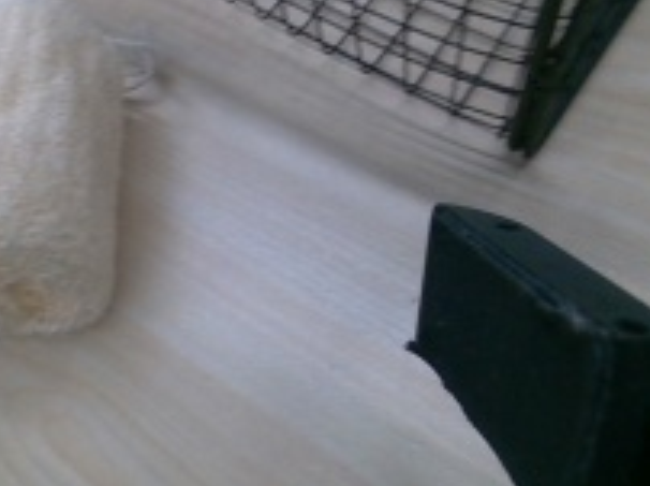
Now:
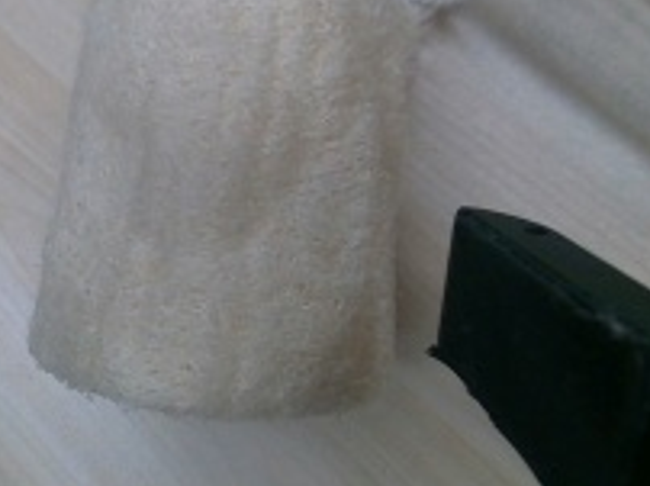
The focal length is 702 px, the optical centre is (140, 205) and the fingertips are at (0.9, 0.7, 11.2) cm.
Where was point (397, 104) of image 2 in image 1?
[95, 80]
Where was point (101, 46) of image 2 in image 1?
out of view
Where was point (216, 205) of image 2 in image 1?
out of view
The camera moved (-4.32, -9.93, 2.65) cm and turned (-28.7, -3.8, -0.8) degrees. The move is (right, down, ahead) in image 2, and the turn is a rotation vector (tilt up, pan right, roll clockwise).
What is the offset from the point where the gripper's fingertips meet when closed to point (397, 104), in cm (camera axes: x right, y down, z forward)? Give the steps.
Same point in image 1: (95, 80)
Lens distortion: small
With the camera's turn undone = (95, 80) rotated by (28.7, 3.8, 0.8) degrees = (142, -359)
Shift in y = -359 - 104 = -463 px
Pixels from centre = -359 - 205 = -564 px
Depth = (focal length * move down - pixels from centre * move ahead) / shift = (702 * (-9.93) - (-564) * 2.65) / (-463) = (-6970.86 - (-1494.6)) / (-463) = -5476.26 / (-463) = 11.8 cm
Right of the camera = (x - centre x) * depth / focal length = (397 - 140) * 11.8 / 702 = 4.3 cm
Down from the camera = (y - centre y) * depth / focal length = (104 - 205) * 11.8 / 702 = -1.7 cm
Offset = (right, down, depth) - fingertips = (4.3, -1.7, 11.8) - (0.9, 0.7, 11.2) = (3.4, -2.4, 0.6) cm
Between the fingers? no
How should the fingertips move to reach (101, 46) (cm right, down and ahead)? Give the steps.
Same point in image 1: out of view, so can't triangulate
Depth ~ 12.2 cm
Right of the camera = (x - centre x) * depth / focal length = (101 - 140) * 12.2 / 702 = -0.7 cm
Down from the camera = (y - centre y) * depth / focal length = (46 - 205) * 12.2 / 702 = -2.8 cm
Offset = (right, down, depth) - fingertips = (-0.7, -2.8, 12.2) - (0.9, 0.7, 11.2) = (-1.6, -3.5, 1.0) cm
Between the fingers? no
